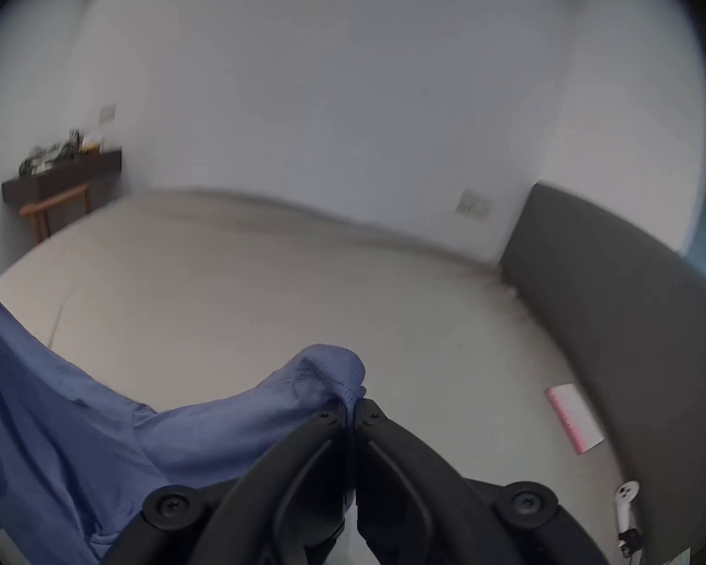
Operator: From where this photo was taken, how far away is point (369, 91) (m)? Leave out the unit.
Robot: 0.882
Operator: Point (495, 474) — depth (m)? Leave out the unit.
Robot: 0.300
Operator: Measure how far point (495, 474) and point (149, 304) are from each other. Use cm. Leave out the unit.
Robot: 75.8
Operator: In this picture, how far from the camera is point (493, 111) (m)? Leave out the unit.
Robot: 0.872
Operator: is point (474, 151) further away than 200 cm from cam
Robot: nope
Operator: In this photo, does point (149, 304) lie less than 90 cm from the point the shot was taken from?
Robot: yep
